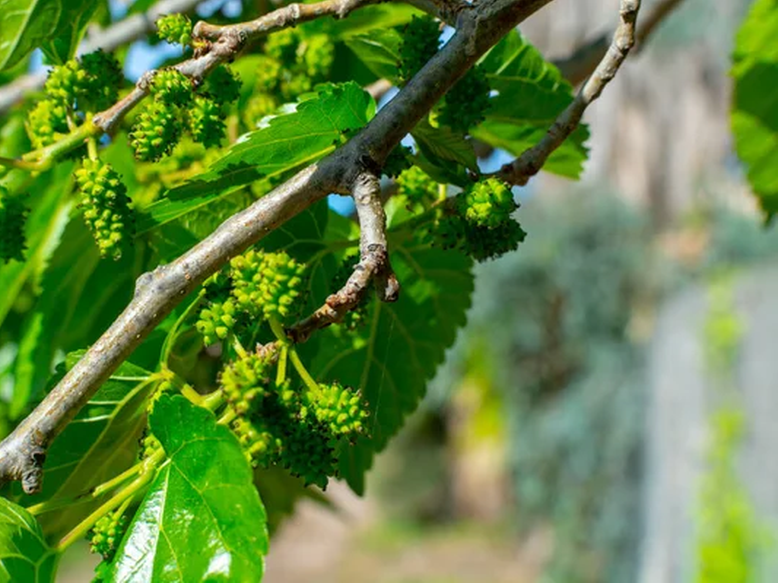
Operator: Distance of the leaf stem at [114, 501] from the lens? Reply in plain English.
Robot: Relative to the camera, the leaf stem at [114, 501] sits at a depth of 0.294 metres.
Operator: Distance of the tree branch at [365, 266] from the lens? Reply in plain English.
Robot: Relative to the camera, the tree branch at [365, 266] sits at a depth of 0.286 metres.
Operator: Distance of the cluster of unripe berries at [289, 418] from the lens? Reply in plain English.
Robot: Relative to the camera, the cluster of unripe berries at [289, 418] sits at a depth of 0.286 metres.
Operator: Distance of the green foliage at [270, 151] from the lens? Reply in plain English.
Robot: Relative to the camera, the green foliage at [270, 151] sits at a depth of 0.319 metres.
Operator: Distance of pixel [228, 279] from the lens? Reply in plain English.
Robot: Relative to the camera, pixel [228, 279] sits at a depth of 0.307 metres.
